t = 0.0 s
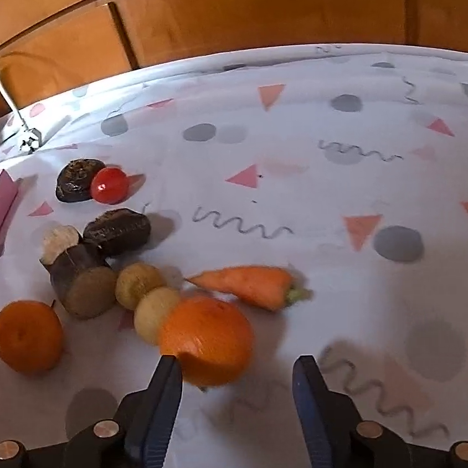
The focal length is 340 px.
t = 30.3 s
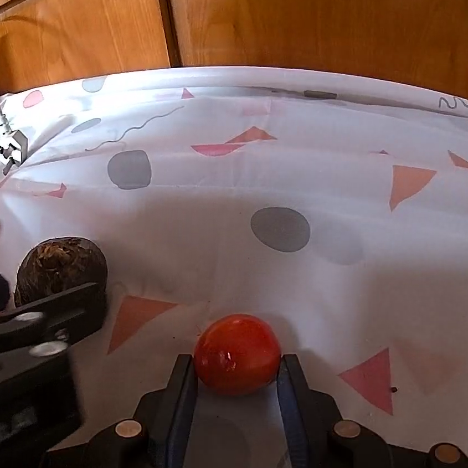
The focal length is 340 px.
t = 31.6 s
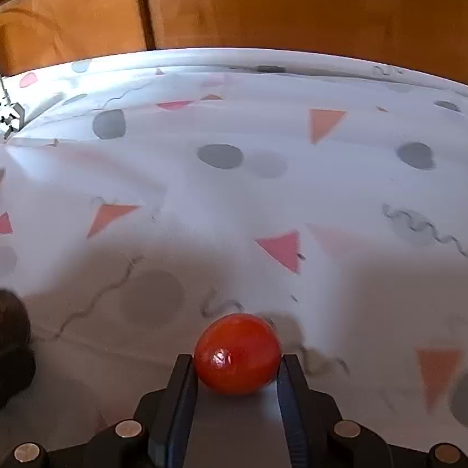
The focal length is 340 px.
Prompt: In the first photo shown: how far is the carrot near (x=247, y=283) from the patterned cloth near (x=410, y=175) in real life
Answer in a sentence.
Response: Taking depth into account, the patterned cloth near (x=410, y=175) and the carrot near (x=247, y=283) are 14.7 centimeters apart.

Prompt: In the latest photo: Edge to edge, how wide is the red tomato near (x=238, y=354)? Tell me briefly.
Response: The red tomato near (x=238, y=354) is approximately 3.0 centimeters in width.

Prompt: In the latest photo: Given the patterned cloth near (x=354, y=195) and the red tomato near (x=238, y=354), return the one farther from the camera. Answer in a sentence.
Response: When the patterned cloth near (x=354, y=195) and the red tomato near (x=238, y=354) are compared by camera distance, the farther is the patterned cloth.

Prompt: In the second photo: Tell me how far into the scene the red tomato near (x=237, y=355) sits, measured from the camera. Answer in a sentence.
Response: The distance from the camera to the red tomato near (x=237, y=355) is 10.9 centimeters.

